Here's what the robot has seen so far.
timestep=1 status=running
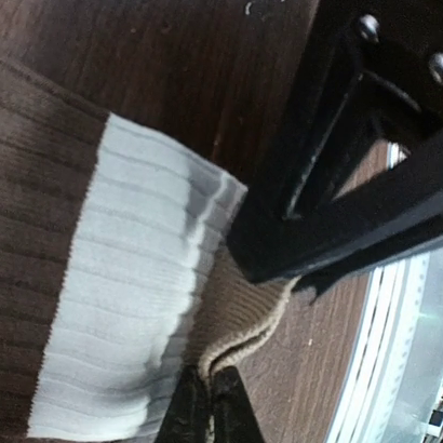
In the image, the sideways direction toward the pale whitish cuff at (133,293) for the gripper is left.
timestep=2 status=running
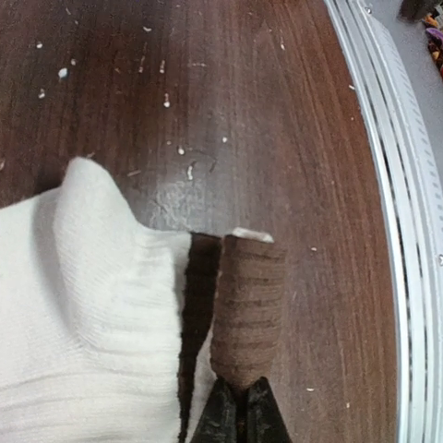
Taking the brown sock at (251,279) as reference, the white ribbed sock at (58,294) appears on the left side in the photo.
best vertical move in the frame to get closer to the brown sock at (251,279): up
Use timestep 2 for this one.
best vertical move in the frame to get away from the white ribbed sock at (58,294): down
